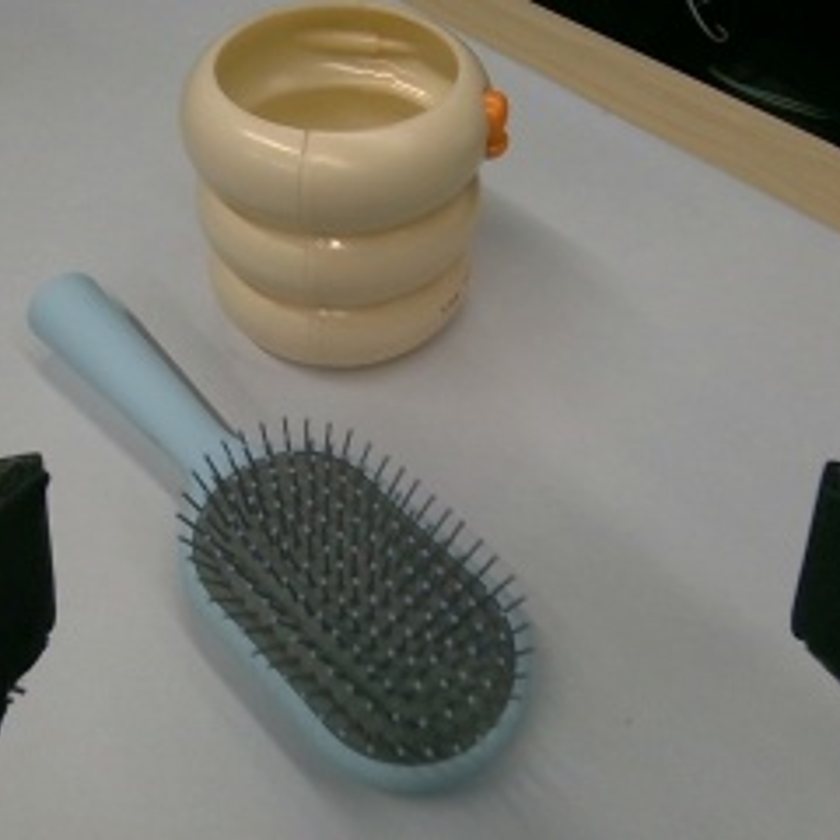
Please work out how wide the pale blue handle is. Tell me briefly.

26 millimeters or so.

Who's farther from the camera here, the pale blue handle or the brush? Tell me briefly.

The pale blue handle is the farther one.

